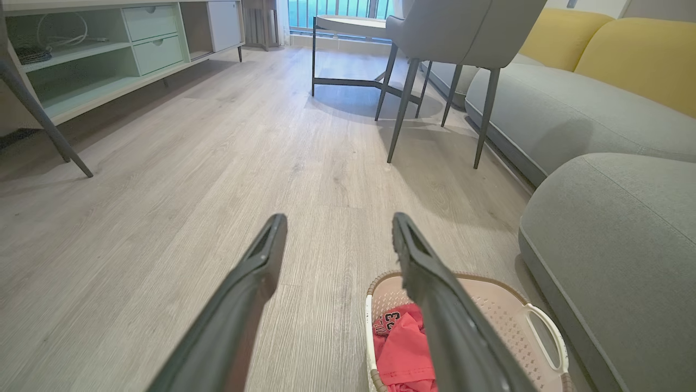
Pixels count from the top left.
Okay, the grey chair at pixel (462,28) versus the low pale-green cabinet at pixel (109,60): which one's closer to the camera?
The grey chair
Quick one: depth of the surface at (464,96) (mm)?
1681 millimetres
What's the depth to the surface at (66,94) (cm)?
106 centimetres
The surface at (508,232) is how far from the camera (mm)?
818 millimetres
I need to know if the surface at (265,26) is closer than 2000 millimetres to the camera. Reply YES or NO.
NO
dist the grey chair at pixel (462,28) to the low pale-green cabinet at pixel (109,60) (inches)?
61 inches
